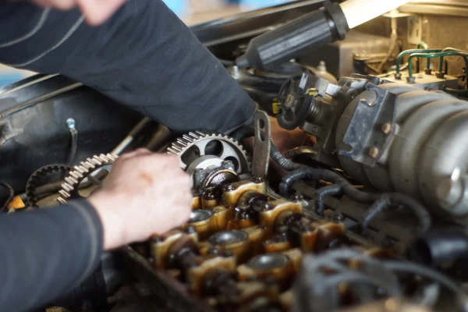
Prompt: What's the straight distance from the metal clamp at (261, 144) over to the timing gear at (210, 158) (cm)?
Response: around 6.8 cm

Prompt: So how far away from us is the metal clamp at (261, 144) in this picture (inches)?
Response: around 41.3 in

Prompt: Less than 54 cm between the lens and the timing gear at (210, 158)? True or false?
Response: false

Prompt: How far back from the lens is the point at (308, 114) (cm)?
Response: around 104.8 cm

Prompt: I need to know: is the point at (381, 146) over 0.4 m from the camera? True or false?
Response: true

